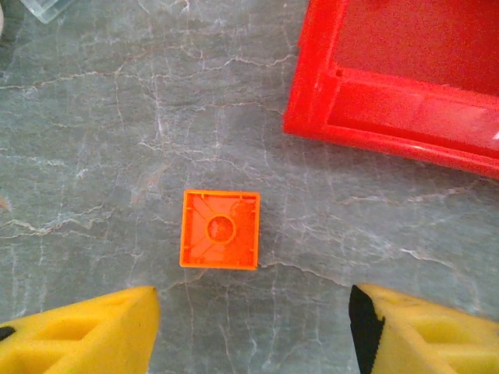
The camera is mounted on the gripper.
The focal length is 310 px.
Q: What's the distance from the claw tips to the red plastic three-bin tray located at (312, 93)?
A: 7.1 centimetres
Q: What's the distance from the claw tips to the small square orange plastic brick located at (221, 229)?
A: 4.1 centimetres
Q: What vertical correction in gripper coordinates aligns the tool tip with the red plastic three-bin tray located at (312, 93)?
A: up 5.5 centimetres
